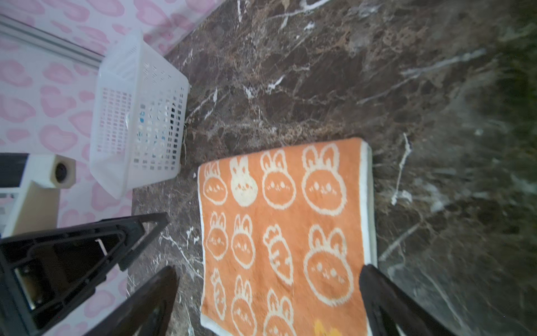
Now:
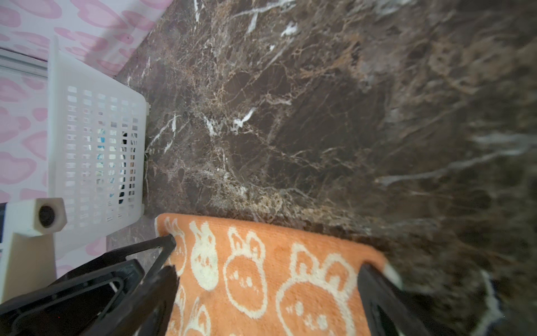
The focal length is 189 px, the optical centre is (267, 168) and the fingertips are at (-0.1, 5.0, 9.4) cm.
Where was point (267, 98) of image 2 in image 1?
[293, 68]
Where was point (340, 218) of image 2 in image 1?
[337, 128]
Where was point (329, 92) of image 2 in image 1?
[332, 60]
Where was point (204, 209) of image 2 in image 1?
[241, 151]
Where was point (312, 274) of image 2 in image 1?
[316, 164]
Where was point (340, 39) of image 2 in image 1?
[339, 30]
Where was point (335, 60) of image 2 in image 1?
[336, 42]
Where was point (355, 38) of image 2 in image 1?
[347, 29]
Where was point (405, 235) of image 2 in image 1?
[371, 127]
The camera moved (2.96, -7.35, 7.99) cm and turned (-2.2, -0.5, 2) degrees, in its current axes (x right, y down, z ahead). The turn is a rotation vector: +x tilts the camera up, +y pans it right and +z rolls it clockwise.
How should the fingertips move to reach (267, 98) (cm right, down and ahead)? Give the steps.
Match in image 1: (293, 68)
Lens distortion: small, but non-square pixels can throw off triangulation
Depth ≈ 14.3 cm
Right of the camera ≈ 0.0 cm
Down from the camera ≈ -5.0 cm
From the fingertips = (right, down, depth) − fingertips = (0.0, -5.0, 14.3) − (-0.1, 5.0, 9.4) = (0.1, -10.0, 4.9) cm
Is that point where the fingertips would close? no
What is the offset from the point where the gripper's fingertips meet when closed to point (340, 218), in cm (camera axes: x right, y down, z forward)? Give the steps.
Match in image 1: (337, 128)
Lens distortion: small
Corrected for the turn = (337, 128) rotated by (2.2, 0.5, -2) degrees = (338, 118)
Shift in y = 118 − 218 = -100 px
Pixels from centre = 118 − 168 = -50 px
Depth = (focal length × move down − pixels from centre × move ahead) / shift = (189 × (-7.35) − (-50) × 7.99) / (-100) = (-1389.15 − (-399.5)) / (-100) = -989.65 / (-100) = 9.9 cm
Right of the camera ≈ 3.8 cm
Down from the camera ≈ 2.4 cm
From the fingertips = (right, down, depth) − fingertips = (3.8, 2.4, 9.9) − (-0.1, 5.0, 9.4) = (3.9, -2.6, 0.5) cm
Is that point where the fingertips would close? no
